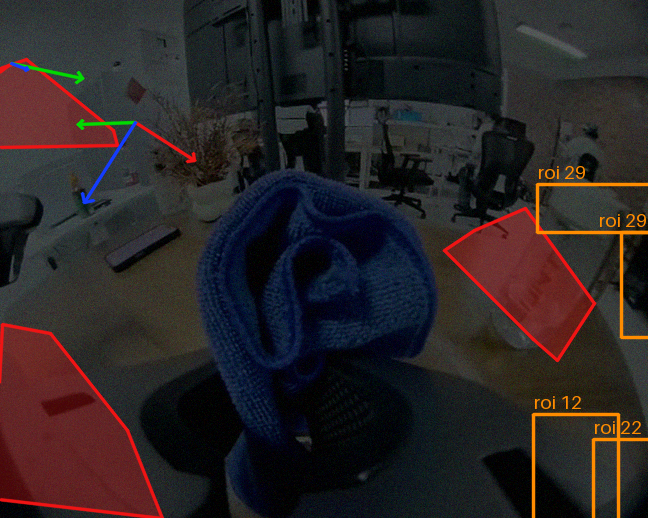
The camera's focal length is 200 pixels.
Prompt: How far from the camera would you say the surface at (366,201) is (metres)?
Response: 0.075

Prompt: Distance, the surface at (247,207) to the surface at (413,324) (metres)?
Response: 0.077

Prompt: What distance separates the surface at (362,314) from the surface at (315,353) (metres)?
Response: 0.025

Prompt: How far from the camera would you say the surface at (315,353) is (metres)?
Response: 0.077

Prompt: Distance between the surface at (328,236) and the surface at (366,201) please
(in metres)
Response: 0.020

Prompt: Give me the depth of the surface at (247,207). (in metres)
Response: 0.064

